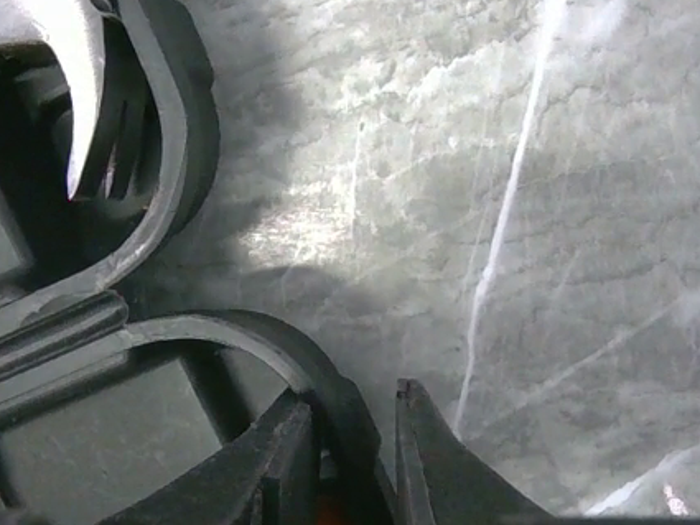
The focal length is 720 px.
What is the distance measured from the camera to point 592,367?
0.482ft

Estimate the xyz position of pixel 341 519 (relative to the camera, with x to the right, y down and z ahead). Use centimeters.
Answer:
(-0.2, 4.9, 13.3)

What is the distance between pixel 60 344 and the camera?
134 millimetres

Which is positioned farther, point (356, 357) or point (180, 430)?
point (356, 357)

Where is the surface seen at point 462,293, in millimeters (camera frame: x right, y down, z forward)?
(24, 7, 150)

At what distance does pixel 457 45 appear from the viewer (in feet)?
0.467

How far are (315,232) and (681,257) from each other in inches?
2.96

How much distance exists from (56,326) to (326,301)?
5.4 centimetres

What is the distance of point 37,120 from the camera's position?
144 millimetres

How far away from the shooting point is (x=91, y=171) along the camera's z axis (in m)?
0.131

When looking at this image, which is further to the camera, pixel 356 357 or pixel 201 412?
pixel 356 357

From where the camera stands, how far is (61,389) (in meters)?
0.135

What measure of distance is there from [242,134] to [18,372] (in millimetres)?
65

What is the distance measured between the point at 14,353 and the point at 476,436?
0.311 feet

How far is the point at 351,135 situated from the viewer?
0.491 ft

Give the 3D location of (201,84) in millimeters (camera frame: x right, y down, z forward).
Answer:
(-27, -33, 137)

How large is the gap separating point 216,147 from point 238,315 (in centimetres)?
3.3

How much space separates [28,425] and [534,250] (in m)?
0.107

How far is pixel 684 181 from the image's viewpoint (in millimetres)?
137

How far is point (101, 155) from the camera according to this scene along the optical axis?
13.1 cm
